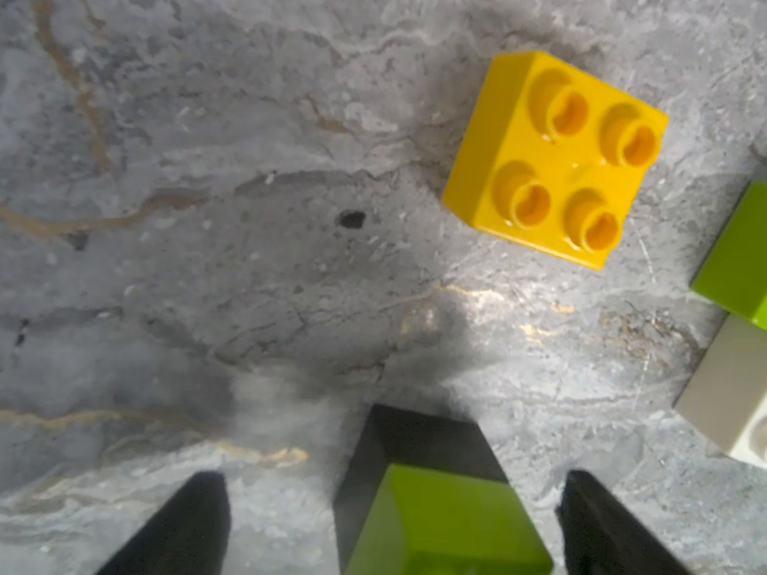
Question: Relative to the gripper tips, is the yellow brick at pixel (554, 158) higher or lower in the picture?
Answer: higher

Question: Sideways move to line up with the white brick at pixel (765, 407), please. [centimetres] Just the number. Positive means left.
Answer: -9.5

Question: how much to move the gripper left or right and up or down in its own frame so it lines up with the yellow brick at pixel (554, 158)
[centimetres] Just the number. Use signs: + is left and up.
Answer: [-3.0, 6.2]

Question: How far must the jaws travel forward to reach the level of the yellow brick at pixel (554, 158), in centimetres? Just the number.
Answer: 2.2

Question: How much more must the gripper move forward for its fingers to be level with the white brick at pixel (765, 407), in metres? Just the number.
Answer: 0.026

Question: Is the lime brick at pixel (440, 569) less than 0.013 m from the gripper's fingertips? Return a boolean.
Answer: false

